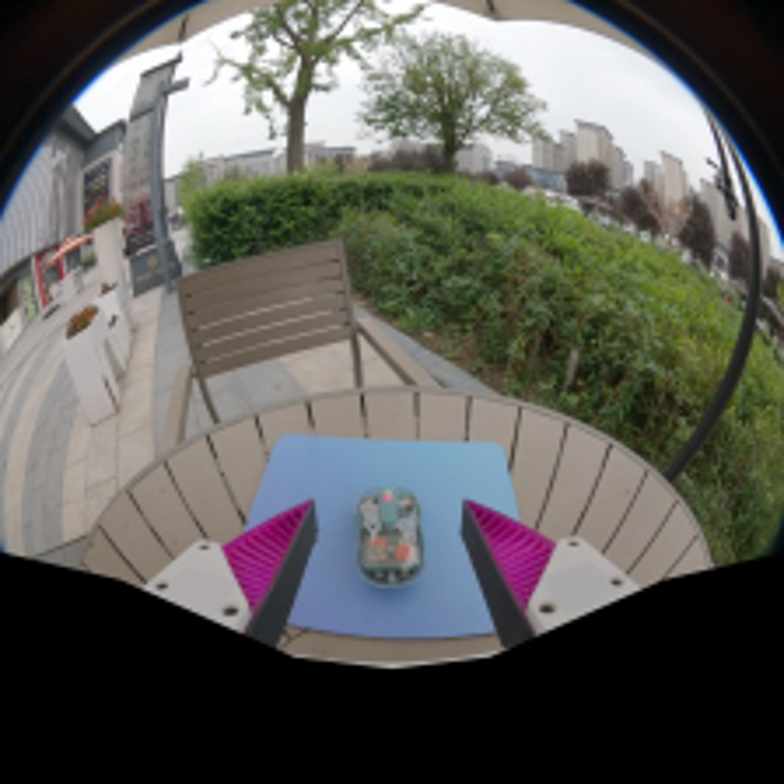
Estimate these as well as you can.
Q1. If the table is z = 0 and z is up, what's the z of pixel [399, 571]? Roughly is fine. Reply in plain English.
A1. Its height is 0.03 m.

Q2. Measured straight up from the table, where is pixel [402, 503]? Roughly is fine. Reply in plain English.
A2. It's 0.03 m up.

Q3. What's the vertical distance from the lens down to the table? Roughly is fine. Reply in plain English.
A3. It's 0.26 m up.

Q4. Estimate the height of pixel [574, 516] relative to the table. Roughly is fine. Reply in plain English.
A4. It's 0.00 m up.

